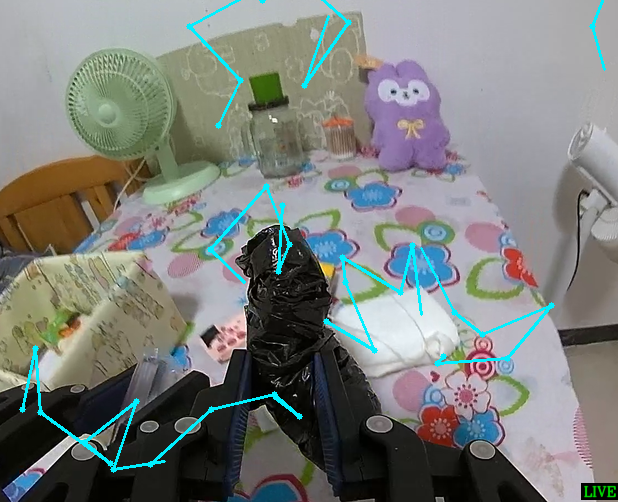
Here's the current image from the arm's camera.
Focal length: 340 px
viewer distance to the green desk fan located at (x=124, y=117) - 47 cm.
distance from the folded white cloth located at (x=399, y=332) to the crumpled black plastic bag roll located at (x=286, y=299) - 15 cm.
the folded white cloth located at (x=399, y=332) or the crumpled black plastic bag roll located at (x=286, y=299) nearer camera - The crumpled black plastic bag roll.
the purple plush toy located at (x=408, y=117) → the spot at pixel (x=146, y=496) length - 58 cm.
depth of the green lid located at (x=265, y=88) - 52 cm.
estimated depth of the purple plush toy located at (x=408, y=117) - 52 cm.
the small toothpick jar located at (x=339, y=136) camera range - 60 cm.
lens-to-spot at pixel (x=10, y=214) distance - 90 cm.
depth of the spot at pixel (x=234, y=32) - 57 cm.
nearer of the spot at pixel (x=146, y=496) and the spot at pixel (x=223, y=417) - The spot at pixel (x=146, y=496).
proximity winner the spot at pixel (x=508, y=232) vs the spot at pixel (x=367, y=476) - The spot at pixel (x=367, y=476).
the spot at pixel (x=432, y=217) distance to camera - 42 cm.
